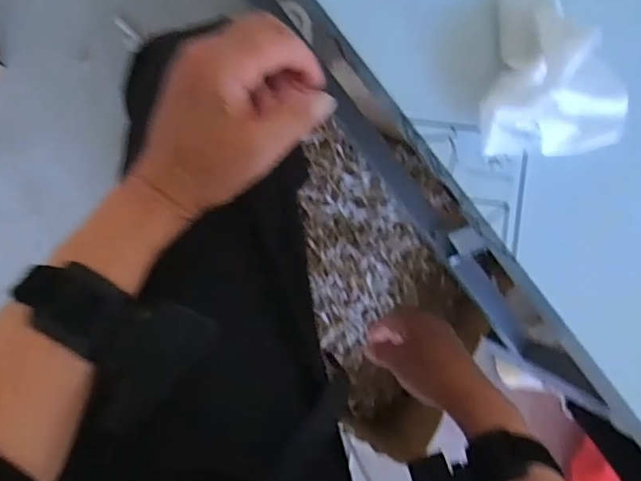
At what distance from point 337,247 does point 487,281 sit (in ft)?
0.732

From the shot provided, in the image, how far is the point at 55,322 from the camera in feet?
0.835

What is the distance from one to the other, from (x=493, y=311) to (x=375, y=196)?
0.821 feet

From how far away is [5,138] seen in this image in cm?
83.6

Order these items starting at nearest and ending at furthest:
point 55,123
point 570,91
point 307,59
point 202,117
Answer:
point 202,117 < point 307,59 < point 570,91 < point 55,123

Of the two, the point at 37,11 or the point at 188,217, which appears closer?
the point at 188,217

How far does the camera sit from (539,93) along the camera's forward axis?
367 millimetres

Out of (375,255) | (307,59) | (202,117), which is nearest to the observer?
(202,117)

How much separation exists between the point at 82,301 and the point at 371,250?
0.566 metres

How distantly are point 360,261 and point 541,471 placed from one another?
1.368 ft

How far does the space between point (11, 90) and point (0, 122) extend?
5.2 cm

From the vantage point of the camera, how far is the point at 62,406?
0.255 m

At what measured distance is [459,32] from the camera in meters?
0.393

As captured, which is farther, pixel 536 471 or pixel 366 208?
pixel 366 208

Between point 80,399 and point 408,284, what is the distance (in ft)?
1.958

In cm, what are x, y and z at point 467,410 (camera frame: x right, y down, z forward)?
(10.4, 12.1, 42.5)

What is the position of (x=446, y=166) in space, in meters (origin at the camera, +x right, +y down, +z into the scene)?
(0.085, -0.052, 0.396)

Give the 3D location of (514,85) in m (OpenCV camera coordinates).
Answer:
(0.125, -0.101, 0.376)

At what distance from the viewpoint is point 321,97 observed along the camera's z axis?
0.990 feet

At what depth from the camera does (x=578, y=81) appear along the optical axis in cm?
37.9

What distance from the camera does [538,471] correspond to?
0.380 m

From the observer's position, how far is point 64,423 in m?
0.257

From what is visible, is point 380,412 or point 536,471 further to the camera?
point 380,412
